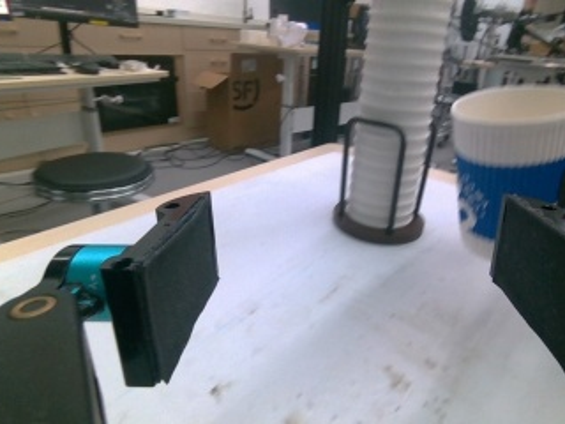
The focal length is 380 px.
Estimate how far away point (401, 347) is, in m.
0.28
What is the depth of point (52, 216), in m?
1.75
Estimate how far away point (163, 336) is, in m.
0.07
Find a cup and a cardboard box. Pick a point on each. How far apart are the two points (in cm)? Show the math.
Cup: at (521, 124), depth ≈ 19.1 cm
Cardboard box: at (242, 98), depth ≈ 265.1 cm
Gap in the image plane ≈ 97.8 cm
Depth gap = 265.1 − 19.1 = 246.0 cm
Straight-line distance = √(gap in the image plane² + depth gap²) = √(97.8² + 246.0²) = 264.7 cm
